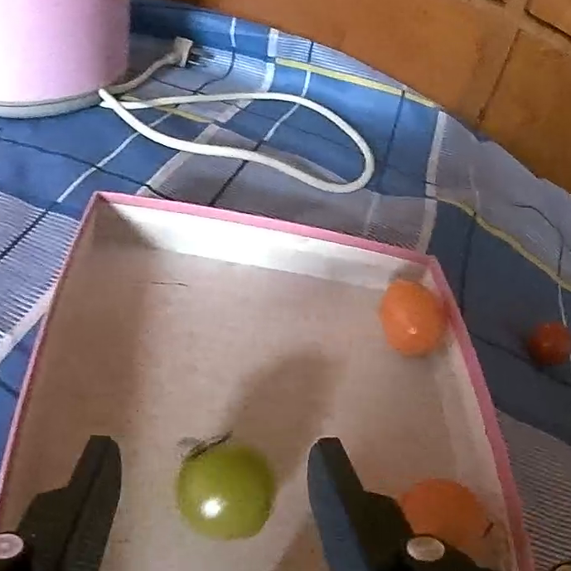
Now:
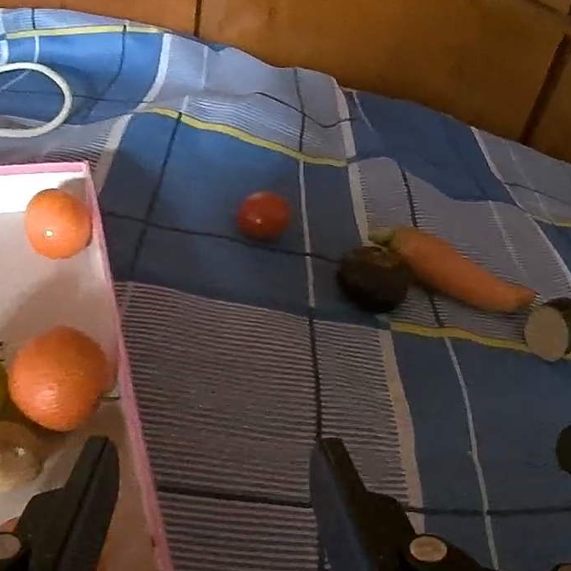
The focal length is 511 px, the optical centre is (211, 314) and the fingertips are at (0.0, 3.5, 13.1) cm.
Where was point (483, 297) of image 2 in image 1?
out of view
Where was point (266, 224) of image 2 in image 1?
[554, 353]
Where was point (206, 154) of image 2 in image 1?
[495, 262]
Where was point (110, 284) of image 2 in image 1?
[485, 409]
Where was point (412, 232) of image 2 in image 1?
out of view
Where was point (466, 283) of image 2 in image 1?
out of view
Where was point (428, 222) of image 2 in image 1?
out of view
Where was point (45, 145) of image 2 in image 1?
[362, 212]
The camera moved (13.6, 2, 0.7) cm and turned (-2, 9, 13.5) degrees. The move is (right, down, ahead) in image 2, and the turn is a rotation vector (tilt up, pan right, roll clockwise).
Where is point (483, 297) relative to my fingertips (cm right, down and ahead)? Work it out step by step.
Match in image 1: out of view, so can't triangulate
Depth ≈ 27.2 cm
Right of the camera ≈ 16.2 cm
Down from the camera ≈ -1.1 cm
Offset = (right, down, depth) − fingertips = (16.2, -1.1, 27.2) − (0.0, 3.5, 13.1) = (16.2, -4.6, 14.1) cm
Is that point where the fingertips would close? no
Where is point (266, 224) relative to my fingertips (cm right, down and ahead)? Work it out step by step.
Match in image 1: (554, 353)
Lens distortion: too large to triangulate
Depth ≈ 28.6 cm
Right of the camera = (x − centre x) × depth ÷ focal length = (266 − 211) × 28.6 ÷ 511 = 3.1 cm
Down from the camera = (y − centre y) × depth ÷ focal length = (224 − 314) × 28.6 ÷ 511 = -5.0 cm
Offset = (right, down, depth) − fingertips = (3.1, -5.0, 28.6) − (0.0, 3.5, 13.1) = (3.1, -8.5, 15.5) cm
Is that point where the fingertips would close? no
